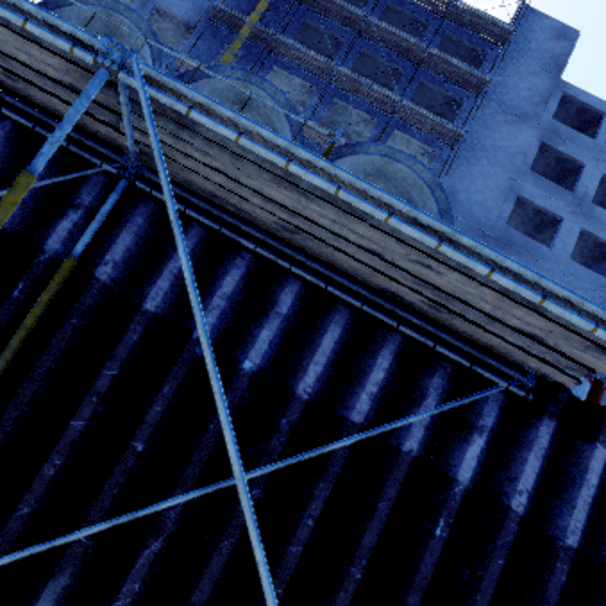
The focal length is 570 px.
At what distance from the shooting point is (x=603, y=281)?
34.5 metres

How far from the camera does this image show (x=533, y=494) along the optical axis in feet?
16.9

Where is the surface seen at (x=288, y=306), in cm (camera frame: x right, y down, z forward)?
(-15, 3, 505)

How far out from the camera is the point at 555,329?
4309 mm

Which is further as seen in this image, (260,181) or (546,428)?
(546,428)

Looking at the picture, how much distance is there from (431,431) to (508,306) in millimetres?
1407

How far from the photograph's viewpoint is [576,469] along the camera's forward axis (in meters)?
5.29

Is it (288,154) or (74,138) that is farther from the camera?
(74,138)

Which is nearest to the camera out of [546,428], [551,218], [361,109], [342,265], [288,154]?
[288,154]

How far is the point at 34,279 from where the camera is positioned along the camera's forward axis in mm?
4613

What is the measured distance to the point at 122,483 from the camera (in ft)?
14.4

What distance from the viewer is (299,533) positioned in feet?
15.0

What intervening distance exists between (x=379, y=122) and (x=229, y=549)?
32.6 m

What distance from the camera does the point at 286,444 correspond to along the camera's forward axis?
4.76 meters

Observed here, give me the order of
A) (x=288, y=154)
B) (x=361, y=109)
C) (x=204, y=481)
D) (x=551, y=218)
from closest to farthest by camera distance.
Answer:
(x=288, y=154) < (x=204, y=481) < (x=361, y=109) < (x=551, y=218)

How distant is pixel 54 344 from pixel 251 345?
1.65m

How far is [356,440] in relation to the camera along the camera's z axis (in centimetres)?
481

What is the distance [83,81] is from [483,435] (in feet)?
14.2

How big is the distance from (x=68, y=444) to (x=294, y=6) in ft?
119

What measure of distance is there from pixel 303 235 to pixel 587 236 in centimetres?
3594

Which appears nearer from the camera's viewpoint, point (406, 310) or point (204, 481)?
point (204, 481)

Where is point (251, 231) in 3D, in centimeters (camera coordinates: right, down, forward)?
(-48, -63, 500)

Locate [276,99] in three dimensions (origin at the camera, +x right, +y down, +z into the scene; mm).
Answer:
(-319, -2214, 6217)
